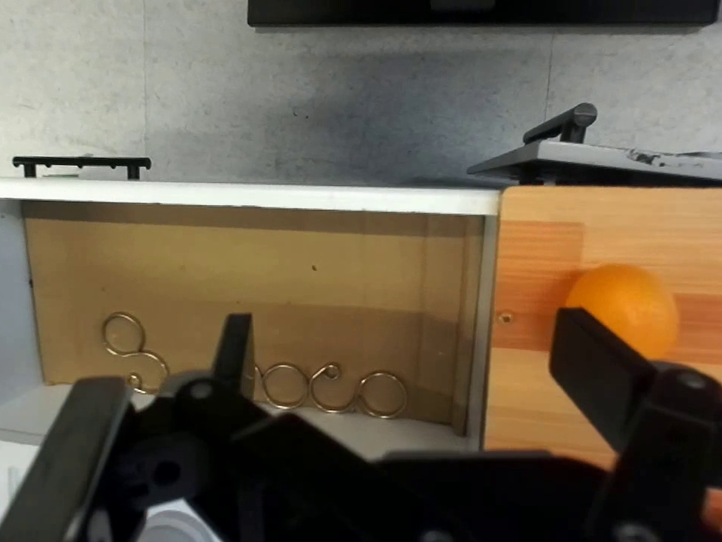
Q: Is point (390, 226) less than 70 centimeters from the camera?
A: Yes
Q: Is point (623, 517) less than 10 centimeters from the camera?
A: Yes
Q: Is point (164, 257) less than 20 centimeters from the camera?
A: No
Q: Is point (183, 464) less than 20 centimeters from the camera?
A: Yes
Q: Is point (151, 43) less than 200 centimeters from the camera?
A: Yes
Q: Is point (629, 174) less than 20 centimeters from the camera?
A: No
